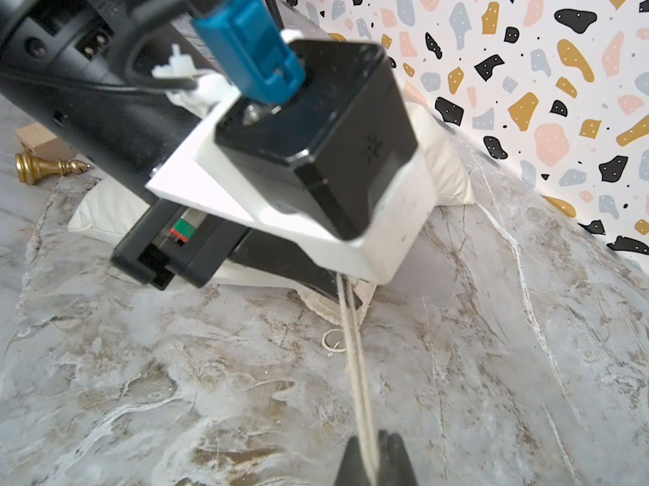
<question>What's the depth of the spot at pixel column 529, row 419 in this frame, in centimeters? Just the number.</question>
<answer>35.0</answer>
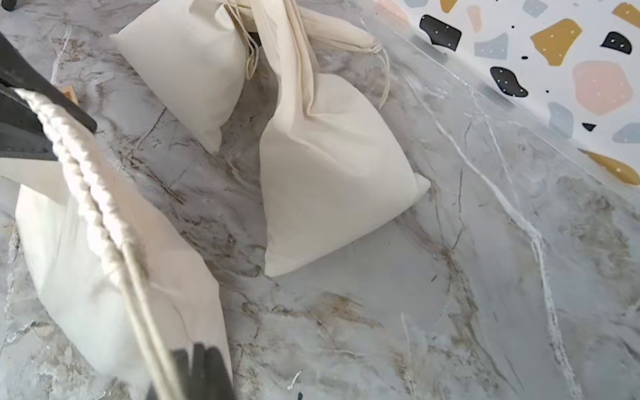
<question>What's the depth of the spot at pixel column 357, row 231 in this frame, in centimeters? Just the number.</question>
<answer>43.1</answer>
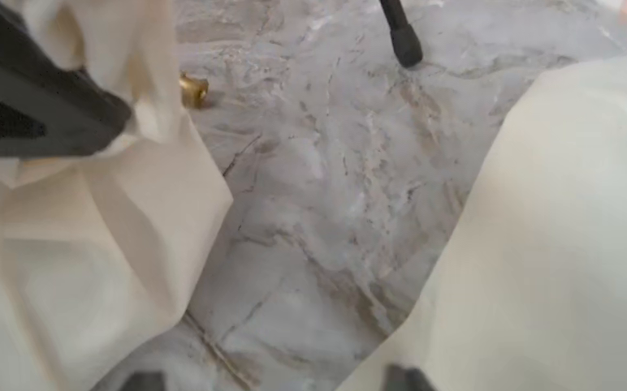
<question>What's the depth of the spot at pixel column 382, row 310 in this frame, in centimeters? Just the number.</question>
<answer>26.8</answer>
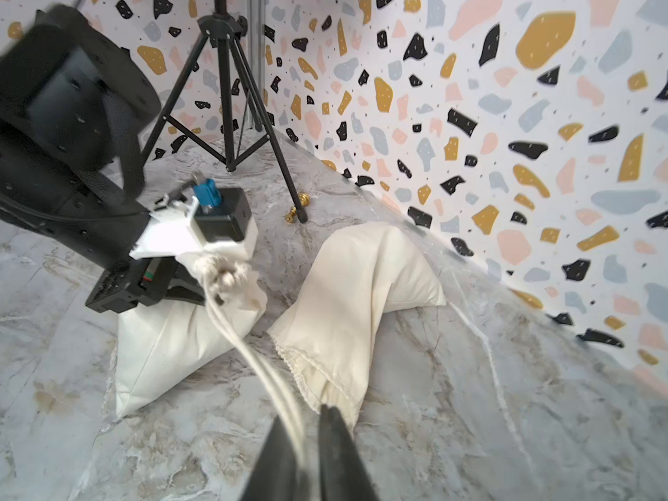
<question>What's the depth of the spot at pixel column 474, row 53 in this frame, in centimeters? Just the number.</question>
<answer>47.7</answer>
